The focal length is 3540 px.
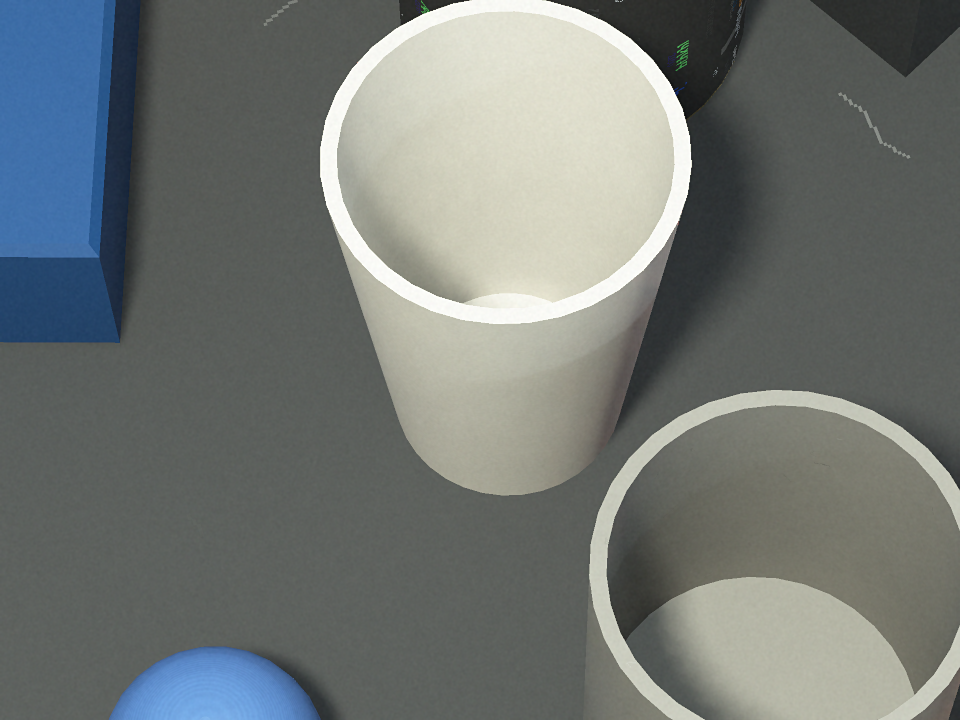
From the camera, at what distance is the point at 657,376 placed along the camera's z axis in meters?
0.725

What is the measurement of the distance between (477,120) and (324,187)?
0.176ft

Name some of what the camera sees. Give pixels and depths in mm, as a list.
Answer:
- cup (506,214): 704 mm

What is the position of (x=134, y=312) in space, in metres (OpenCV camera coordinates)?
(-0.072, -0.010, 0.733)

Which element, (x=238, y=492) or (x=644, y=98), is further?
(x=238, y=492)

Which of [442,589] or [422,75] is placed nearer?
[422,75]

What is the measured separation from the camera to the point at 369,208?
66.7 centimetres

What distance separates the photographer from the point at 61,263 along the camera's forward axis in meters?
0.695

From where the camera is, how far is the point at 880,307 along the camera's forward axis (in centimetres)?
73.1

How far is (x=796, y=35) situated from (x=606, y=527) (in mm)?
178

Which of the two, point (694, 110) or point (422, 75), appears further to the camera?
point (694, 110)

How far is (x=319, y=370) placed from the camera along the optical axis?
0.727m

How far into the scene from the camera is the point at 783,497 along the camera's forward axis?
665mm

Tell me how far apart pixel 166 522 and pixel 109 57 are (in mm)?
94

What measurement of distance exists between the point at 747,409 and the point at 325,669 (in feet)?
0.387

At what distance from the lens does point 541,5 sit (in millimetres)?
647

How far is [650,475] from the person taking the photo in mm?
630

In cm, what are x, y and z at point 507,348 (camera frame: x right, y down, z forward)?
(0.5, -0.2, 63.1)
